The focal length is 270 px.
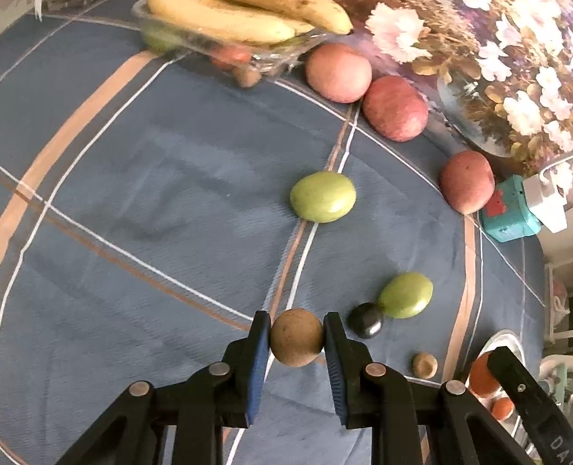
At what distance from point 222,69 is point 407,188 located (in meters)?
0.231

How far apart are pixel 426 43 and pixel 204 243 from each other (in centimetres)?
32.6

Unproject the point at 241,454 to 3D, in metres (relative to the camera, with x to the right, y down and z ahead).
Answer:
(-0.033, 0.156, 0.139)

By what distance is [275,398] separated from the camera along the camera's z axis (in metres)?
0.162

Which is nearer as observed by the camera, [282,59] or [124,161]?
[124,161]

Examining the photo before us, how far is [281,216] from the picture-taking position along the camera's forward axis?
206mm

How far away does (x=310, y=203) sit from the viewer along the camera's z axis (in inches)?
7.55

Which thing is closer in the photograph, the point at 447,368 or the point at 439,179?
the point at 447,368

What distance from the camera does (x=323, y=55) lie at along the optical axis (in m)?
0.232

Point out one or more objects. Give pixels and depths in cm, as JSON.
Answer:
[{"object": "brown fruit", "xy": [297, 336], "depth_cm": 10.4}]

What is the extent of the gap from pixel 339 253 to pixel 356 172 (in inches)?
3.24

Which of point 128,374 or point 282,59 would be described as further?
point 282,59

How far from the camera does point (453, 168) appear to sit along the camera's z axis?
0.895 feet

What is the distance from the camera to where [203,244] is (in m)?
0.178

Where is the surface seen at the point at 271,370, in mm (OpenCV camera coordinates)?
(-11, 96, 168)

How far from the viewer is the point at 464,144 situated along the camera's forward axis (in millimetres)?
312

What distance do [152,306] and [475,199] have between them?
1.131 ft

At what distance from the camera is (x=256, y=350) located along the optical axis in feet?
0.276
